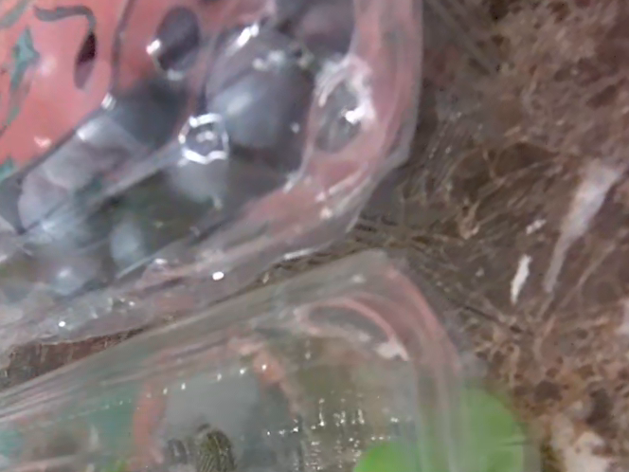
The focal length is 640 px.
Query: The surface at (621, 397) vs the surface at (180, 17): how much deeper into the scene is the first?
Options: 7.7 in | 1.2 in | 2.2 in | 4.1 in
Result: 1.2 in
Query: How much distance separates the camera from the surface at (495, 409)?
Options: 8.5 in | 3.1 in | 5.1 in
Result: 5.1 in
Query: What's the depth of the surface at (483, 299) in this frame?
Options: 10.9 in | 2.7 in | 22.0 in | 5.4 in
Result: 5.4 in
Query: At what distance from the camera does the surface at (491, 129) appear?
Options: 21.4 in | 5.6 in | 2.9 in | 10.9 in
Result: 5.6 in
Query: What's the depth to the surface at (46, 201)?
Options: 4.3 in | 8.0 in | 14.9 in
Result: 4.3 in
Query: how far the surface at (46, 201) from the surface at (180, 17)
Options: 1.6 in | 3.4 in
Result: 1.6 in
